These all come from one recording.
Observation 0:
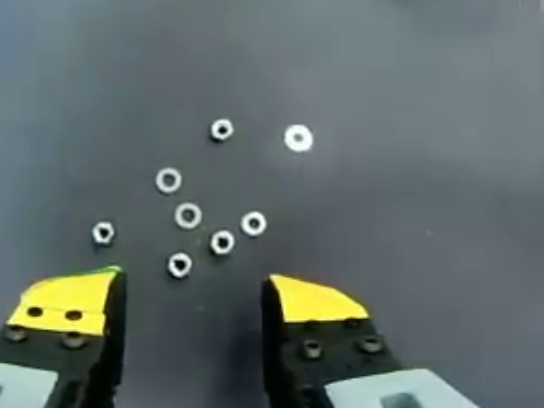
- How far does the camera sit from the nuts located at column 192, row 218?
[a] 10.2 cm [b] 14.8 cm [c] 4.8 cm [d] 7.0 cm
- [b]
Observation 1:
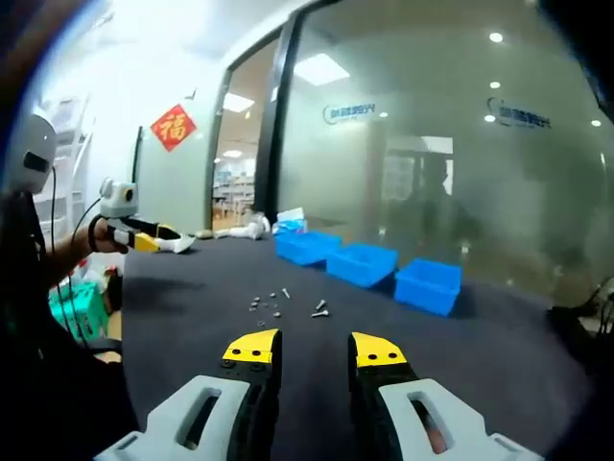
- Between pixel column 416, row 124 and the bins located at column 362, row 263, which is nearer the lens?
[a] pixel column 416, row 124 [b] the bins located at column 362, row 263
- [b]
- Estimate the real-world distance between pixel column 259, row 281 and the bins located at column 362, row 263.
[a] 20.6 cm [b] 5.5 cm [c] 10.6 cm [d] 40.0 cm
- [a]
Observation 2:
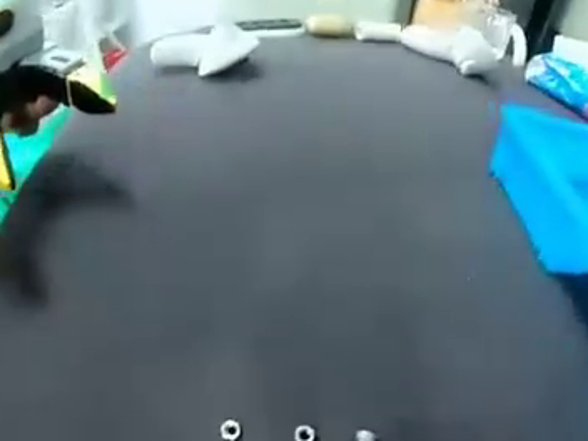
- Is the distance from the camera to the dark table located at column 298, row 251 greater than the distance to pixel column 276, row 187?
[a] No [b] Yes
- [a]
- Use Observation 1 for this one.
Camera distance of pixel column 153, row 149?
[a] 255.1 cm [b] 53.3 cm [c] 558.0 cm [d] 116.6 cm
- [d]
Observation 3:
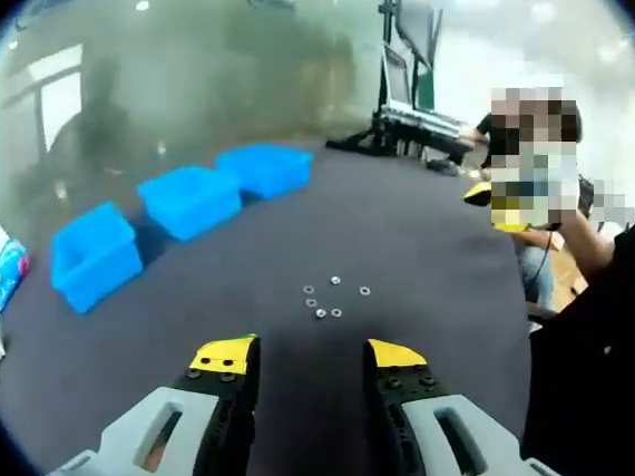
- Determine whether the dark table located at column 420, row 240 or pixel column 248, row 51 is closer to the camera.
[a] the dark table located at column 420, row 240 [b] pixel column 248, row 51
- [a]
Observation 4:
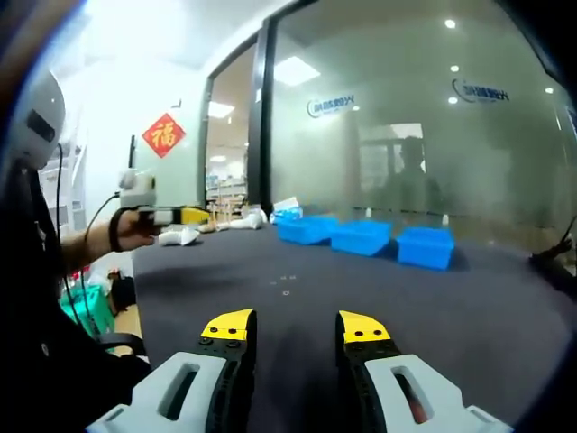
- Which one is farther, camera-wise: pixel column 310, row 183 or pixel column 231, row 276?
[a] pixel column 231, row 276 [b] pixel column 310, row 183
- [b]
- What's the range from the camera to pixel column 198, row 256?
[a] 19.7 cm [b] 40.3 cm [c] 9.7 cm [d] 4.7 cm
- [b]
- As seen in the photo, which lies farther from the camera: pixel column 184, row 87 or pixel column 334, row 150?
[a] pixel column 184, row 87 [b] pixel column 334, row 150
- [a]
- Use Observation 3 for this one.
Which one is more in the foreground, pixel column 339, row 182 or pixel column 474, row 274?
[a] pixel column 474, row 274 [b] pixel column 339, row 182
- [a]
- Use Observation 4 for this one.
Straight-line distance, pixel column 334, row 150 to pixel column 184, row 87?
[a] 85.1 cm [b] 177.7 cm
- [b]
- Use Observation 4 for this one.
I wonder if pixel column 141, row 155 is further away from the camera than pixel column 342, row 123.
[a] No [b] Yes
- [b]
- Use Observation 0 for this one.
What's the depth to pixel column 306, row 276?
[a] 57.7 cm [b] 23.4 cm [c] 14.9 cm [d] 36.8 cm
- [c]
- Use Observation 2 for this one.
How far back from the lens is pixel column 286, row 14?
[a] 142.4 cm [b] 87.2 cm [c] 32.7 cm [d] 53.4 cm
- [a]
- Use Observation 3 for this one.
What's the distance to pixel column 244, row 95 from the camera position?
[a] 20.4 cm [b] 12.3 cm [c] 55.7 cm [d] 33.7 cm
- [c]
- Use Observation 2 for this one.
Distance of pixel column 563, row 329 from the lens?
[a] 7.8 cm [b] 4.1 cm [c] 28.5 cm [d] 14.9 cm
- [d]
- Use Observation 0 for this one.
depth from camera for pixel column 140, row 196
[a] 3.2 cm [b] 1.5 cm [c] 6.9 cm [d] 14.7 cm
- [d]
